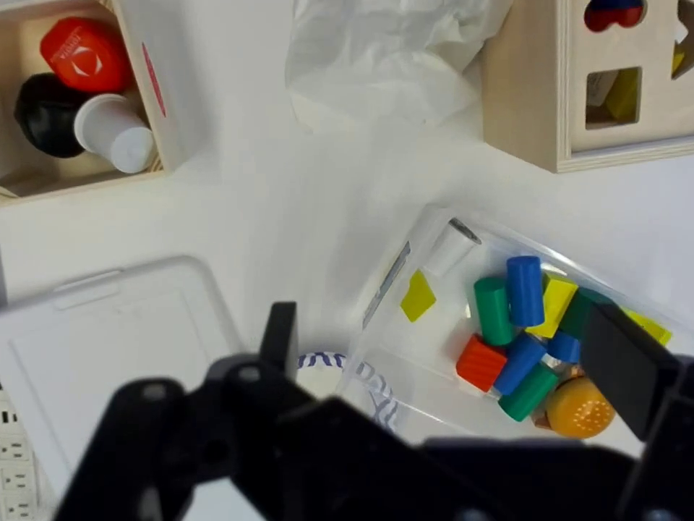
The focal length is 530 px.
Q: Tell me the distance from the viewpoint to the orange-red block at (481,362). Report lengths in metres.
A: Roughly 0.513 metres.
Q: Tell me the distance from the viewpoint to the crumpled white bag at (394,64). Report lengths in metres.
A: Roughly 0.389 metres.
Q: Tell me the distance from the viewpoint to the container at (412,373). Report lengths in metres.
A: Roughly 0.542 metres.
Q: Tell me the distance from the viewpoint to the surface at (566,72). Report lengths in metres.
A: Roughly 0.319 metres.
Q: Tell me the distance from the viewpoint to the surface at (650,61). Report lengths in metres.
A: Roughly 0.330 metres.
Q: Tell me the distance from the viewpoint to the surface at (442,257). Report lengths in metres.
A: Roughly 0.463 metres.
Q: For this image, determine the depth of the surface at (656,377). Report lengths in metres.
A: Roughly 0.126 metres.
